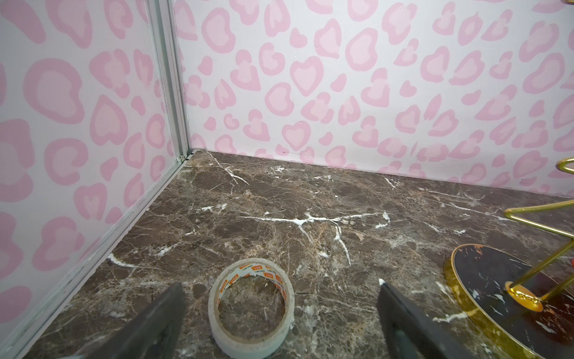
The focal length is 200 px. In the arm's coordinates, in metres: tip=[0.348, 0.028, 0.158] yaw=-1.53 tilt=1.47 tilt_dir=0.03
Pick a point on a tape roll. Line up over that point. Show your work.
Tape roll: at (240, 348)
Spot straight below the gripper: below the picture
Offset right in the picture ≈ -0.020 m
Offset up in the picture ≈ 0.026 m
Picture right, in the arm's axes = (cos(yaw), sin(yaw)) = (cos(-1.53), sin(-1.53)) = (0.041, -0.999)
Picture up, in the arm's axes = (-sin(yaw), cos(yaw)) = (0.999, 0.041)
Move = offset right × picture right + offset up × picture up = -0.020 × (0.041, -0.999) + 0.026 × (0.999, 0.041) = (0.025, 0.021) m
Goal = tip + move = (0.348, 0.028) + (0.025, 0.021) = (0.373, 0.049) m
Distance to move = √(0.025² + 0.021²) = 0.033 m
Lined up before the move (within 0.02 m)? 0.033 ≥ 0.02, so no
